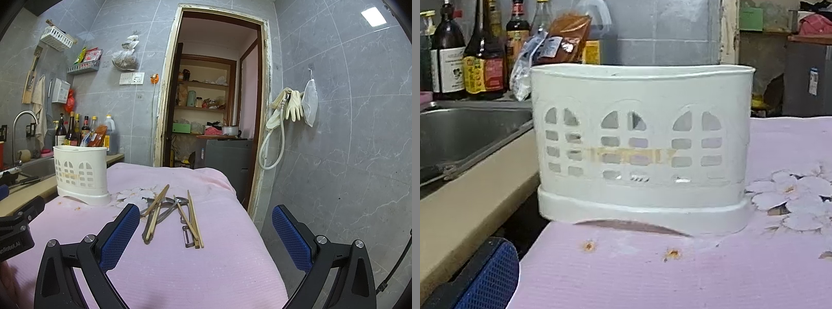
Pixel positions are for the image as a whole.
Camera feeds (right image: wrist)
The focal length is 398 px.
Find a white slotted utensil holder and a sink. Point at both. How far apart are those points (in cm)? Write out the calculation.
White slotted utensil holder: pixel (644, 144), depth ≈ 29.3 cm
Sink: pixel (447, 135), depth ≈ 75.0 cm
Difference across the image ≈ 47.7 cm
Depth difference = 75.0 − 29.3 = 45.7 cm
Total distance = √(difference across the image² + depth difference²) = √(47.7² + 45.7²) = 66.1 cm
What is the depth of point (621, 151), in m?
0.296
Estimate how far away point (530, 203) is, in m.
0.378
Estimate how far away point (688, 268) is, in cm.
26.0
